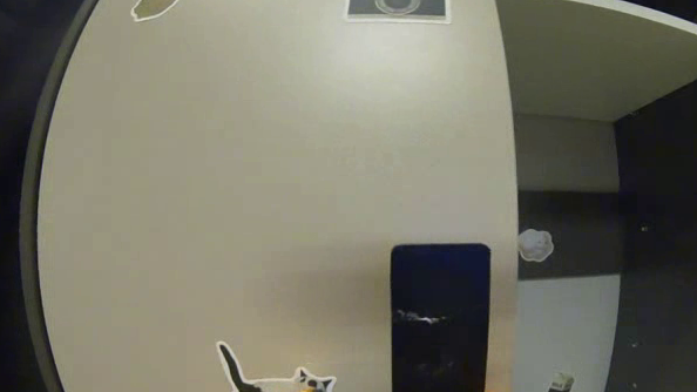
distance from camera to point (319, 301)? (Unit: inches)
5.7 in
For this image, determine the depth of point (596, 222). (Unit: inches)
17.0 in
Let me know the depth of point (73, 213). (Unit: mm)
168 mm
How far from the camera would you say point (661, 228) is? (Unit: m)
0.320 m
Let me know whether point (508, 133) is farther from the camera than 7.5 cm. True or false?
true
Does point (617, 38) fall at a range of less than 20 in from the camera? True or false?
true
